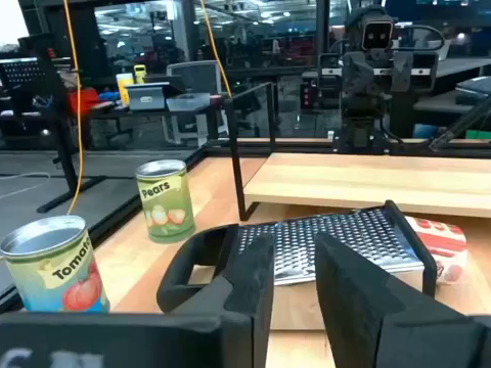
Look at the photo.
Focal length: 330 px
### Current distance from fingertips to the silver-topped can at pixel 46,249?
approximately 0.248 m

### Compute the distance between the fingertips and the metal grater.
approximately 0.233 m

